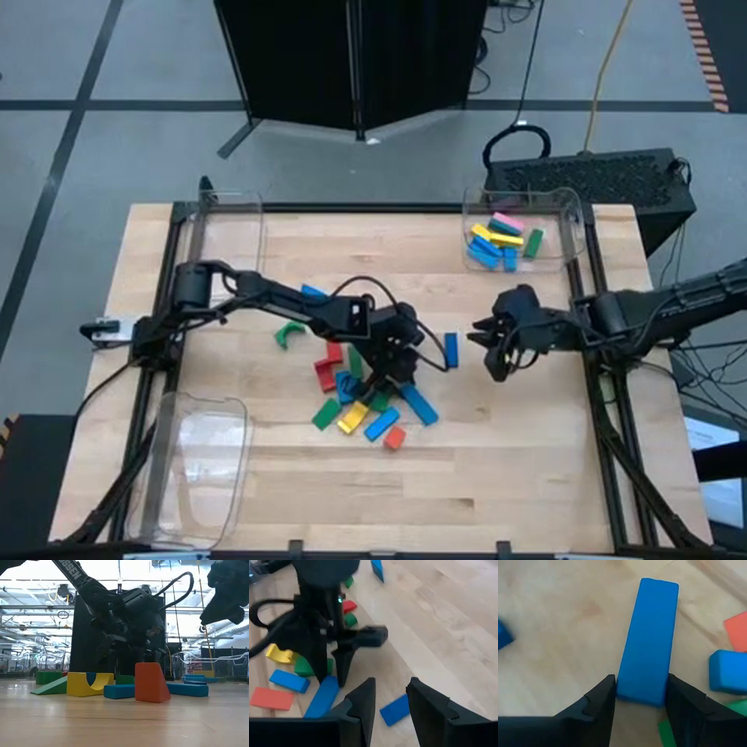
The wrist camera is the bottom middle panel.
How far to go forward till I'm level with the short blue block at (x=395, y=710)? 9.4cm ahead.
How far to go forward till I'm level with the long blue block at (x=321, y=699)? 12.6cm ahead.
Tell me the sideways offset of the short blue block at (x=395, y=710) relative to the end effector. For the short blue block at (x=395, y=710): 1.3cm right.
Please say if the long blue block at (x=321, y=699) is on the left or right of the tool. Pretty sure it's left.
